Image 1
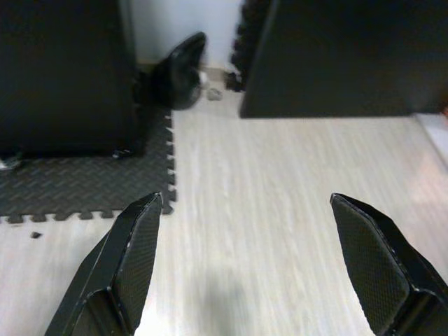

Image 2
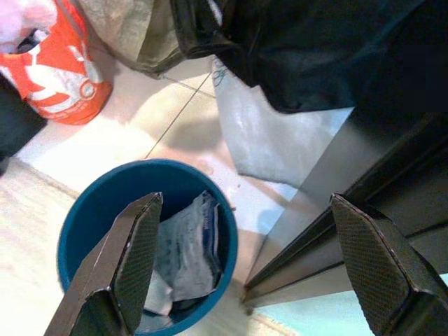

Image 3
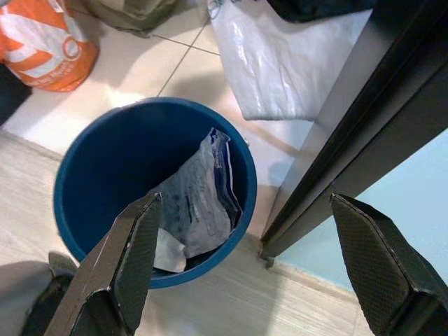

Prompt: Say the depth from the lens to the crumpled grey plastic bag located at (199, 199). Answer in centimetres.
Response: ~52.7 cm

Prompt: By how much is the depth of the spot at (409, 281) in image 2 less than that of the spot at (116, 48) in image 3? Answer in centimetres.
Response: 88.9 cm

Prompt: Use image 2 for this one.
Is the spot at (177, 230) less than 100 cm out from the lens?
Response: yep

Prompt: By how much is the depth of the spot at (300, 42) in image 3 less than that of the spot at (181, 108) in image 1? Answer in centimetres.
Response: 58.4 cm

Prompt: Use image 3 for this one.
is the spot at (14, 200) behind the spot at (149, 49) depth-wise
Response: nope

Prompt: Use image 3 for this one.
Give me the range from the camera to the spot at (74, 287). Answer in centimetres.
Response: ~6.9 cm

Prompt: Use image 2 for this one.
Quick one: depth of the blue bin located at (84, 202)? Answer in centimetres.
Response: ~49.7 cm

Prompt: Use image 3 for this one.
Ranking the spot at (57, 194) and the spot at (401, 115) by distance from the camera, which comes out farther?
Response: the spot at (57, 194)

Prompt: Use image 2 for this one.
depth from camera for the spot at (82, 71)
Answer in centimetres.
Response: ~81.6 cm

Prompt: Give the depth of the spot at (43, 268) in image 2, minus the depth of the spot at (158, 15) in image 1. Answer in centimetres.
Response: -16.7 cm

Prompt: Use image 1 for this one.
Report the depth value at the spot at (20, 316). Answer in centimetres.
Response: ~65.4 cm

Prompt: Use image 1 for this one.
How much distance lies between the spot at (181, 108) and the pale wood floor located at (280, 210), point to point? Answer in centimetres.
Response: ~49.9 cm

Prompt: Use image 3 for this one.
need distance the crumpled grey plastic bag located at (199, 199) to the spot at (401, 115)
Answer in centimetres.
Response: ~42.3 cm

